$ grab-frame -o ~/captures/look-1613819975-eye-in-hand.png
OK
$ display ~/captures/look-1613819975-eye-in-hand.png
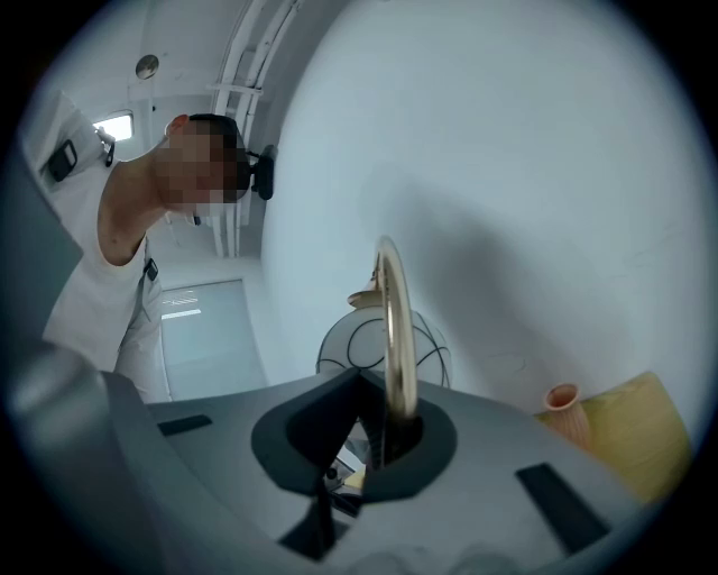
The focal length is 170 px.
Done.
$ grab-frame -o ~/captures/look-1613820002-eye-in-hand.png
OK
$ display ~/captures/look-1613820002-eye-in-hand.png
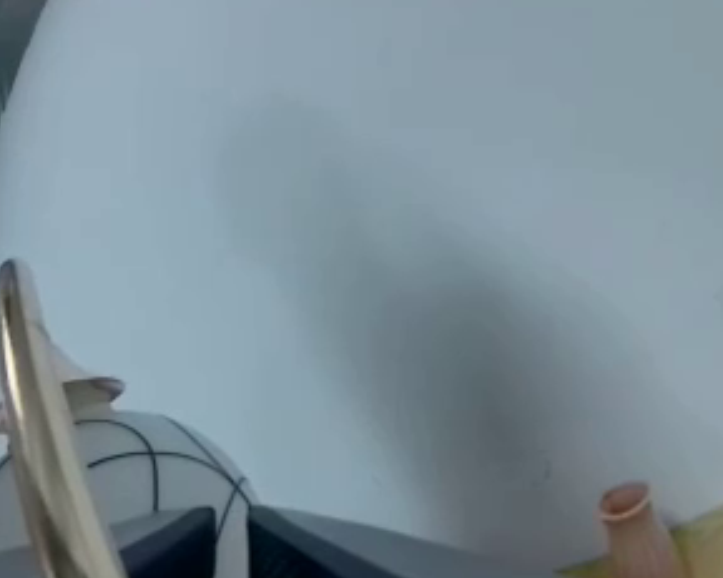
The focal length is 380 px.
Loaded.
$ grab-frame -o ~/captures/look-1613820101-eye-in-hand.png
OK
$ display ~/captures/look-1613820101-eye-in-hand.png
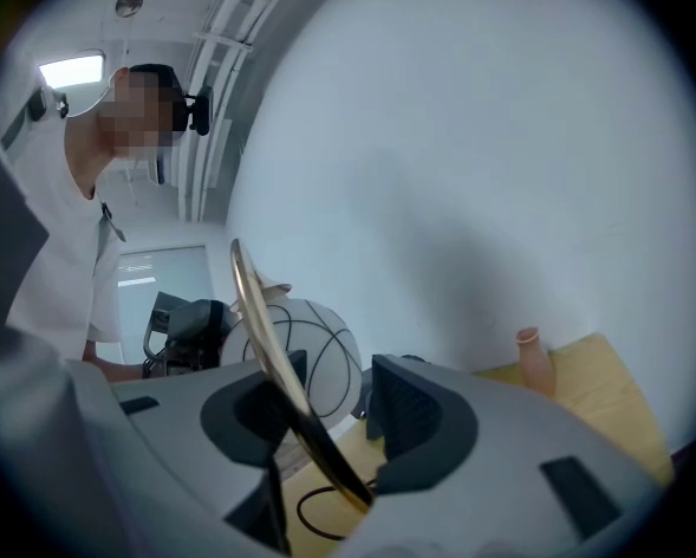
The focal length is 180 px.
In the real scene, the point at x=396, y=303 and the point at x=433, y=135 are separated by 46.9 cm, point to point.
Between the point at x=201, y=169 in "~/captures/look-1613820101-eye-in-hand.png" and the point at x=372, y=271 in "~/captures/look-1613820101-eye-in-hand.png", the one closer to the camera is the point at x=372, y=271 in "~/captures/look-1613820101-eye-in-hand.png".
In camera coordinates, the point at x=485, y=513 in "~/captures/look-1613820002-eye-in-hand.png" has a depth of 40.2 cm.
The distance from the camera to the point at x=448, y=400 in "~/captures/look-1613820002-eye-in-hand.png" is 42.5 cm.
